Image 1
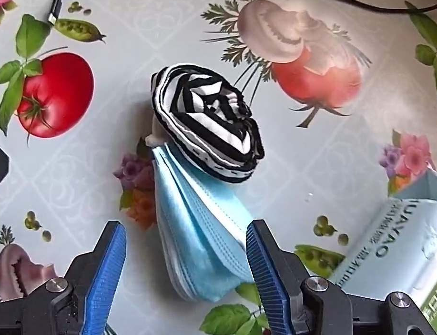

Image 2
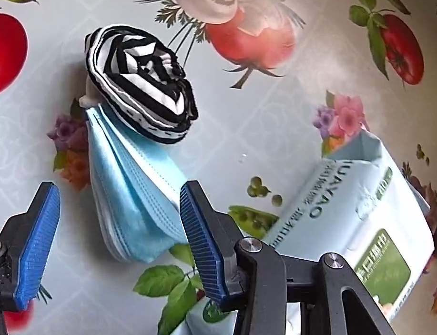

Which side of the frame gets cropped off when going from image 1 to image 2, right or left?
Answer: left
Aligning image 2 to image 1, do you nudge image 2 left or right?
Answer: right
